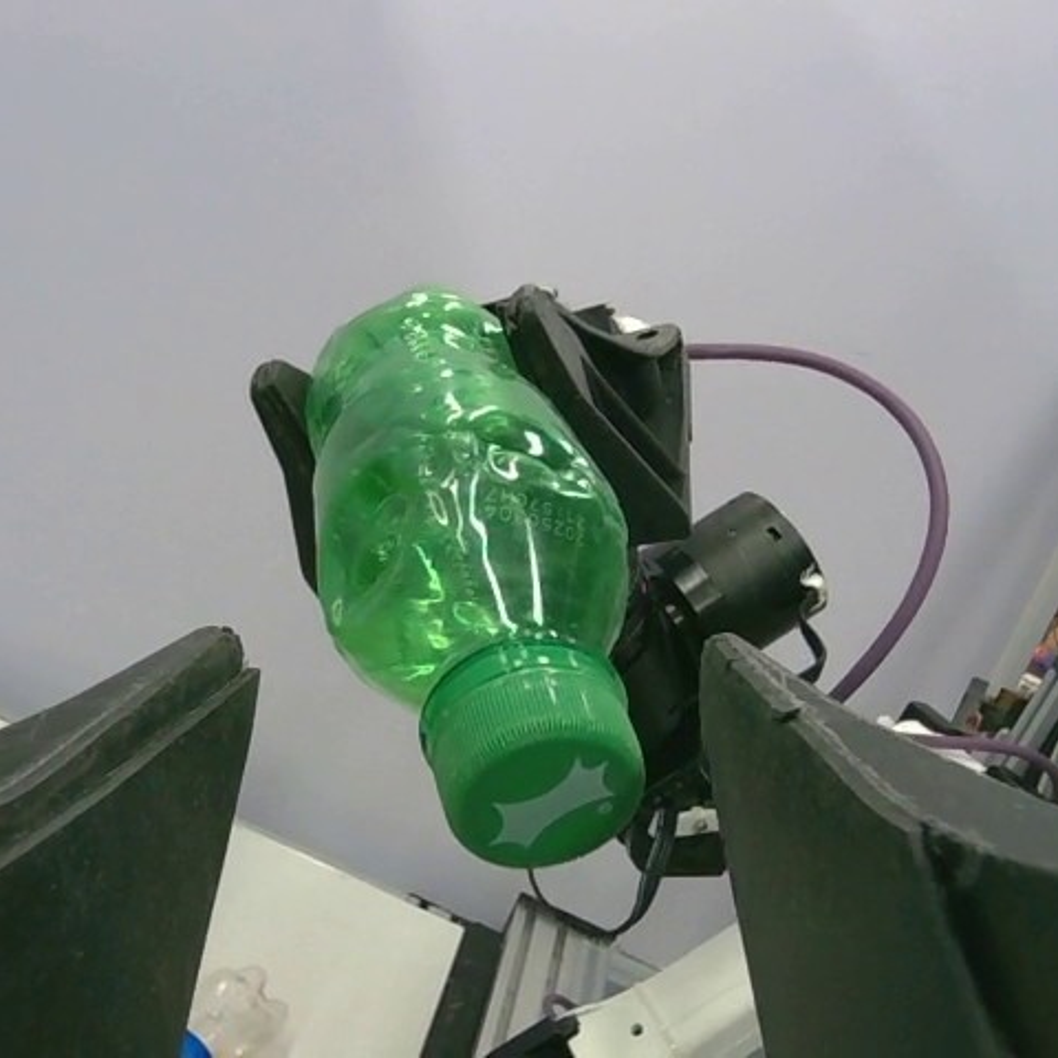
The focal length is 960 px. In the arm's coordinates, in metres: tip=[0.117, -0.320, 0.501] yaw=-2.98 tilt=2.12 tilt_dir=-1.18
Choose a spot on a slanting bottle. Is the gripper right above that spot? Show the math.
Slanting bottle: at (470, 516)
Going straight down, the gripper lands at: (468, 649)
Offset right in the image ≈ -0.007 m
Offset up in the image ≈ 0.015 m
Image right, in the arm's axes = (cos(yaw), sin(yaw)) = (cos(-2.98), sin(-2.98)) = (-0.987, -0.161)
Image up, in the arm's axes = (-sin(yaw), cos(yaw)) = (0.161, -0.987)
Move = offset right · image right + offset up · image up = -0.007 · (-0.987, -0.161) + 0.015 · (0.161, -0.987) = (0.009, -0.014) m
Goal = tip + move = (0.117, -0.320) + (0.009, -0.014) = (0.126, -0.334) m
Length of the move = √(0.009² + (-0.014)²) = 0.017 m
Lined up (within 0.02 m)? 0.017 < 0.02, so yes
